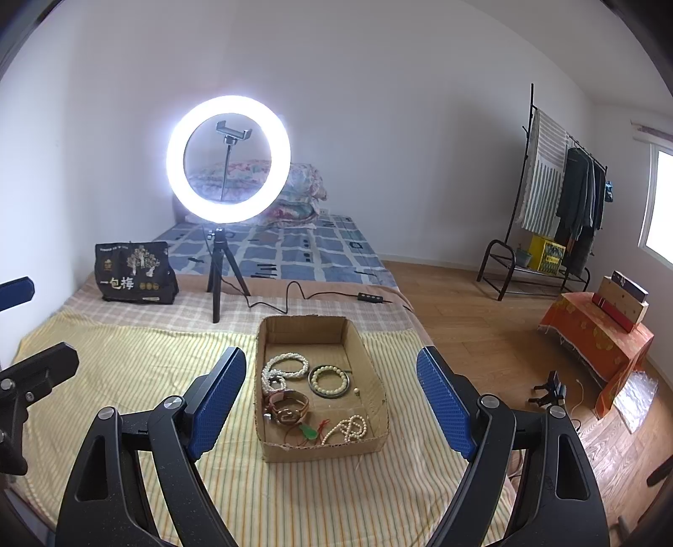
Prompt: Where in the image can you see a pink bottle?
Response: I can't answer that: there isn't a pink bottle in the photo.

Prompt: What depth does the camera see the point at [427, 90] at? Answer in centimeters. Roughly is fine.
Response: around 137 cm

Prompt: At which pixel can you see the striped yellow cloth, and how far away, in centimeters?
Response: [126, 362], 35 cm

